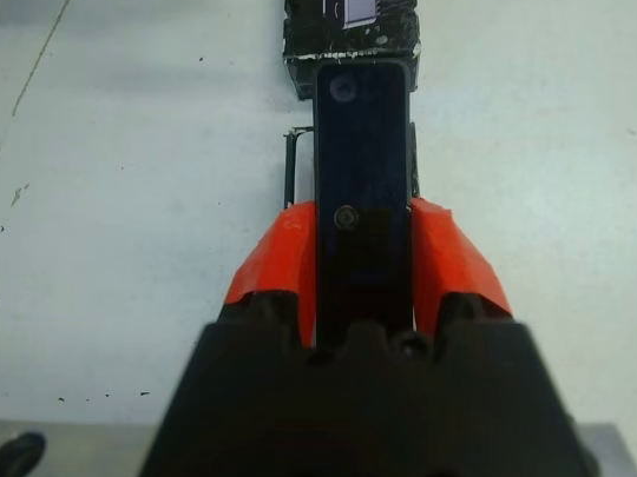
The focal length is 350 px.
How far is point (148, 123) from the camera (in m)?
0.161
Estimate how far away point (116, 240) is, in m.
0.149
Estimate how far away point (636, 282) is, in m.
0.126
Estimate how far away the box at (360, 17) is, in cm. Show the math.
True span ≈ 5.1 cm
Edge pixels: (286, 17), (416, 17)
Span in pixels = 416 − 286 = 130 px
Depth = focal length × true span ÷ span in pixels = 350 × 5.1 ÷ 130 = 13.7 cm
